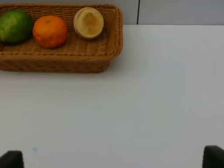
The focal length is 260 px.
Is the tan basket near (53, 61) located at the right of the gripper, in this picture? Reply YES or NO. NO
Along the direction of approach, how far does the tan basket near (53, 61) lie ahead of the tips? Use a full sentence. In the gripper's forward direction, the gap from the tips to the tan basket near (53, 61) measures 42.9 cm.
